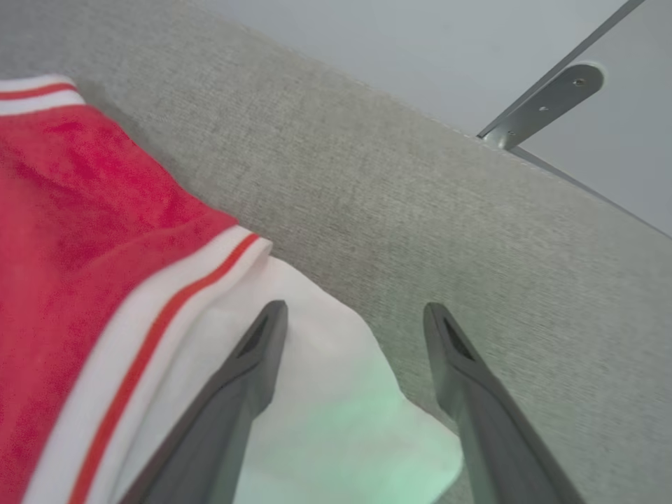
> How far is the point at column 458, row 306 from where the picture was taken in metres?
0.158 meters
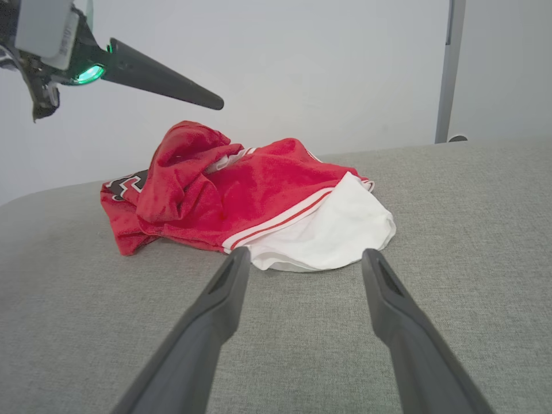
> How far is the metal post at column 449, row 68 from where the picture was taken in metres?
0.506 meters
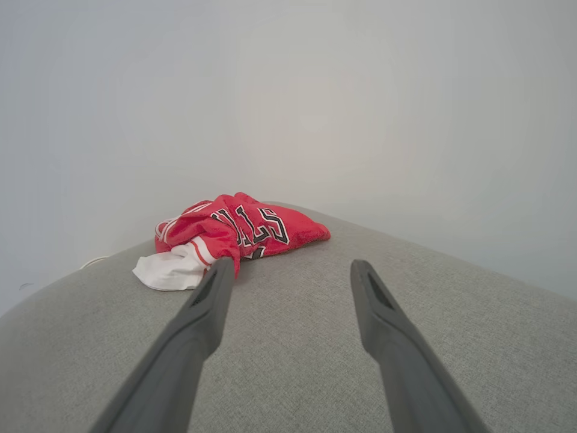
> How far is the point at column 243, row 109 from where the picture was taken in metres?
0.843 meters
